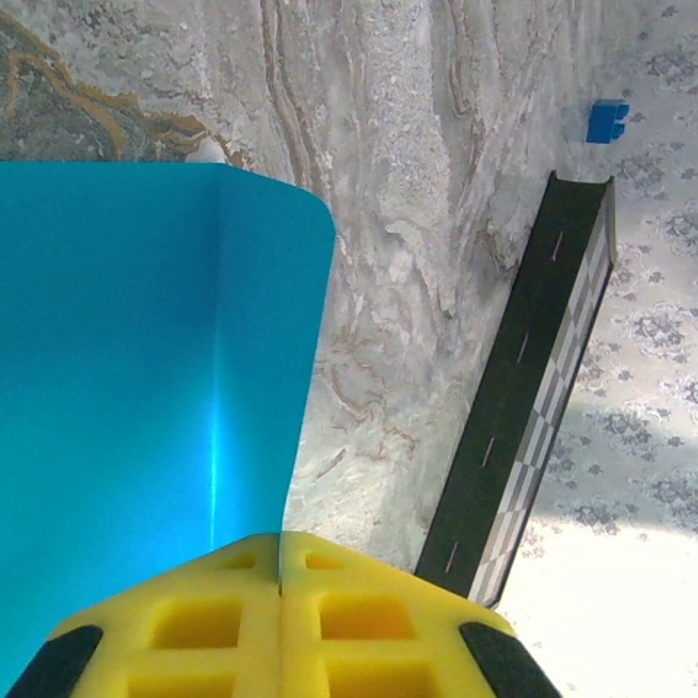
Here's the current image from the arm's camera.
<question>How far ahead along the tool axis is the paper at [58, 378] from the TCP?</question>
<answer>0.037m</answer>
<question>What lateral correction lines the TCP up with the paper at [58, 378]?</question>
<answer>Left 0.046m</answer>
<question>How far should the fingers shift up or down, in the wrist frame, to be in line with the paper at [58, 378]?</question>
<answer>Up 0.014m</answer>
